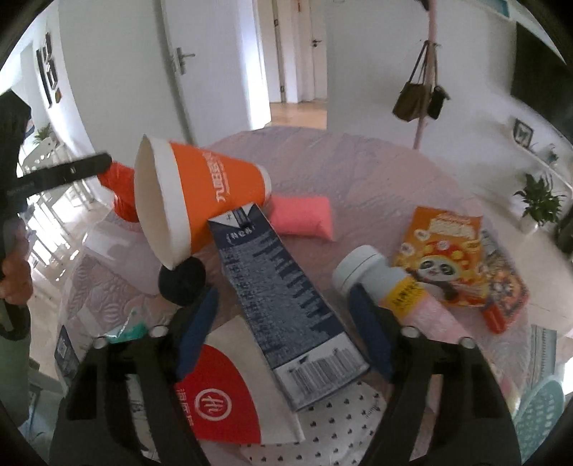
Query: Which is closer: the patterned cloth at pixel (376, 172), the panda at pixel (441, 251)?
A. the patterned cloth
B. the panda
Result: B
Query: Distance between the orange paper cup at pixel (201, 201) and the spot at (365, 185) please
A. 19.3 cm
B. 37.2 cm
Result: A
Query: Tell me the distance between the spot at (180, 325) and the patterned cloth at pixel (376, 172).
A. 26.4 cm
B. 12.3 cm
Result: A
Query: What's the distance to the orange paper cup at pixel (201, 201) from the camera position?
A. 11.4 cm
B. 21.9 cm
C. 5.9 cm
Result: A
Query: Which is closer: the spot at (184, 386), the spot at (367, 62)?
A. the spot at (367, 62)
B. the spot at (184, 386)
Result: B
Query: what depth is the white-capped bottle at pixel (387, 283) at
A. 5.9 cm
B. 11.9 cm
Result: B
Query: The red plastic bag at pixel (120, 194) or the spot at (180, 325), which one's closer?
A. the red plastic bag at pixel (120, 194)
B. the spot at (180, 325)
Result: B
